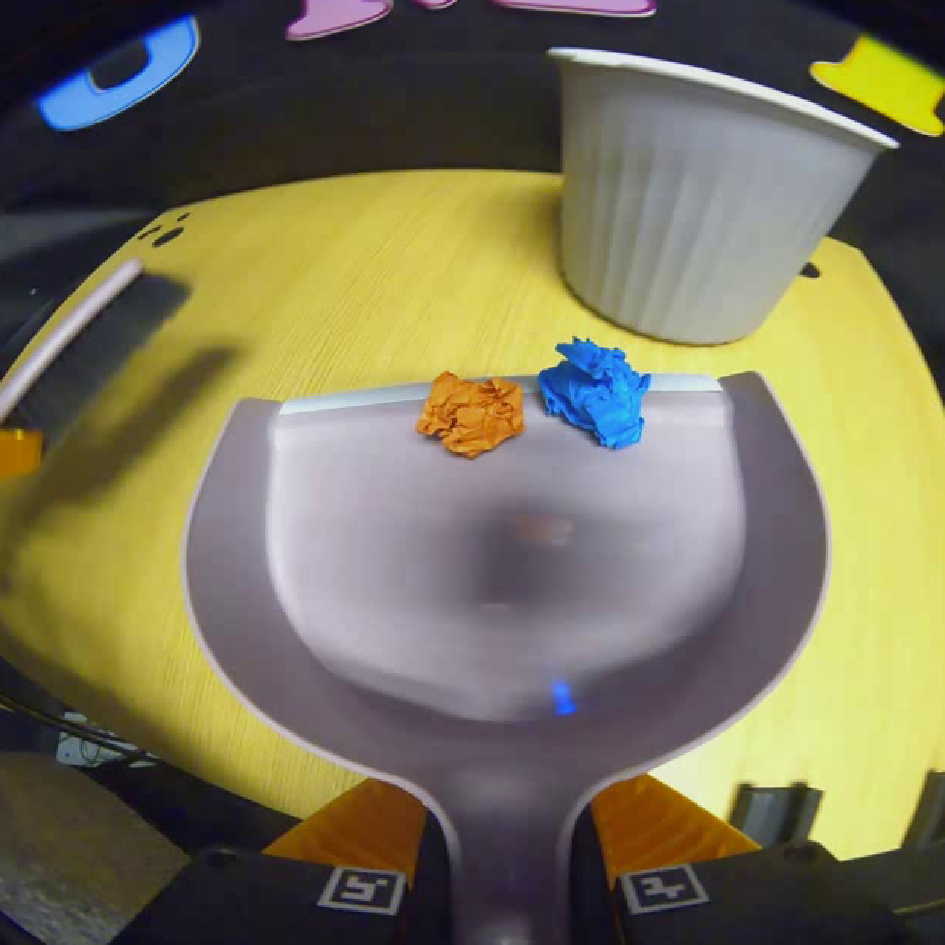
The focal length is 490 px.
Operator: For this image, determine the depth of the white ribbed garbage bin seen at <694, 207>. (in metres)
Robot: 0.16 m
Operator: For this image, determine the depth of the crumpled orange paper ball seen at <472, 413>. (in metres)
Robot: 0.18 m
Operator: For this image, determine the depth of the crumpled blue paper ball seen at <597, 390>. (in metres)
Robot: 0.17 m
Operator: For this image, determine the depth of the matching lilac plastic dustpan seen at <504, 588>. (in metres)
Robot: 0.17 m
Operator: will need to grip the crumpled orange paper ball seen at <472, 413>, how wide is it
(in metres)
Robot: 0.04 m
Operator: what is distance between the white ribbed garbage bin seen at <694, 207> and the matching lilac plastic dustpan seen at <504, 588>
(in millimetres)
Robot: 215 mm
